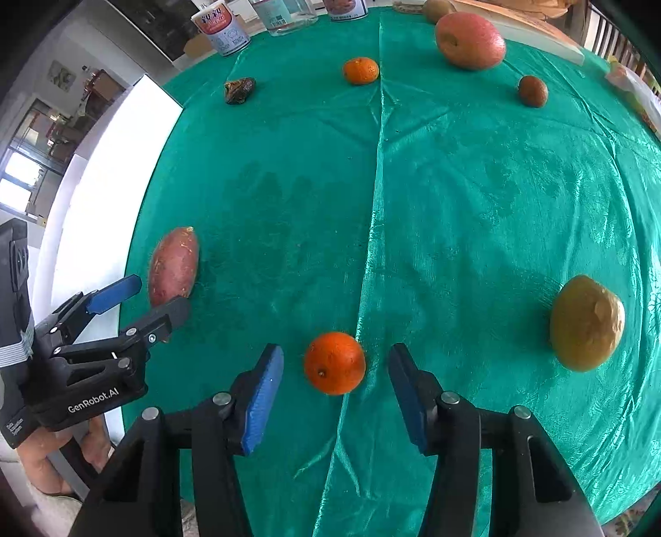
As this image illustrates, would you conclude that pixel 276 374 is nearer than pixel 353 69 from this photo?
Yes

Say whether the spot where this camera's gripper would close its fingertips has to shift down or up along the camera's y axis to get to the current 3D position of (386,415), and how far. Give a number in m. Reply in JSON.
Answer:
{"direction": "down", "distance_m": 0.038}

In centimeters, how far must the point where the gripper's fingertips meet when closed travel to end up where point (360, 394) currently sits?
3.1

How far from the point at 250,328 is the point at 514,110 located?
0.28 metres

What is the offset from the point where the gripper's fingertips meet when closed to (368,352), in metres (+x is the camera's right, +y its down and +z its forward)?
(0.018, 0.002, 0.009)

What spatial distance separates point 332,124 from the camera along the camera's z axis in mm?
178

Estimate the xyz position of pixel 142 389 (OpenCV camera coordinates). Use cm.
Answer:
(-8.9, 4.9, 8.5)

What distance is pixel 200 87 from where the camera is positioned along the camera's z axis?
27.4 cm

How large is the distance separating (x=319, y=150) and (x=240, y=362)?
16.4 centimetres

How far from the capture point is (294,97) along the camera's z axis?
0.20 m

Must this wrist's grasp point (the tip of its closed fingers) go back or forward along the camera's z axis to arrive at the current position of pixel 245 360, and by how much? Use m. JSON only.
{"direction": "forward", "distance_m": 0.030}

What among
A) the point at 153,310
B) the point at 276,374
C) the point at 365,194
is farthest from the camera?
the point at 365,194

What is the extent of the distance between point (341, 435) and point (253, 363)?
73 millimetres

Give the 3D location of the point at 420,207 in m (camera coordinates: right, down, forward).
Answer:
(0.053, -0.046, 0.145)

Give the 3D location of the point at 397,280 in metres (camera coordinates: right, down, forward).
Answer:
(0.036, -0.002, 0.141)

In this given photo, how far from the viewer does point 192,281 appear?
17.3cm

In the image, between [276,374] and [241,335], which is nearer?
[276,374]

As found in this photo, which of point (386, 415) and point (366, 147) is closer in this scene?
point (386, 415)

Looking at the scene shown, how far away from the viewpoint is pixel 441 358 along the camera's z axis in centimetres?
12.6

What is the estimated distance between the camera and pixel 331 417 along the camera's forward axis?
5.37 inches

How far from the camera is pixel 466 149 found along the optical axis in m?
0.14

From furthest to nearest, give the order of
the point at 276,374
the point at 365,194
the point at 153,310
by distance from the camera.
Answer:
the point at 365,194 → the point at 153,310 → the point at 276,374

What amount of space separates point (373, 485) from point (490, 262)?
153mm

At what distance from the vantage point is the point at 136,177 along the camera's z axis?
228mm

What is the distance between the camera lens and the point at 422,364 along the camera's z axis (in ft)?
0.42

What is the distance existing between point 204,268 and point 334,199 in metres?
0.12

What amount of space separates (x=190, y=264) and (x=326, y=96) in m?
0.19
